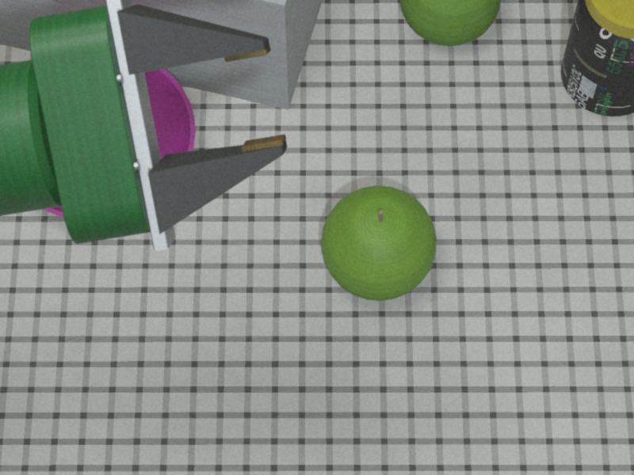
### Straight-line distance, the point at x=122, y=409 to the point at x=351, y=0, in cm? Tell me briefly.
My estimate is 31.3 centimeters.

### depth of the point at x=601, y=10
(in cm) Tell me briefly.
Depth: 94.0 centimeters.

### depth of the point at x=174, y=81
(in cm) Tell me briefly.
Roughly 100.8 centimeters.

### what depth is the point at x=24, y=51 at
(in cm) Tell me briefly.
Depth: 105.2 centimeters.

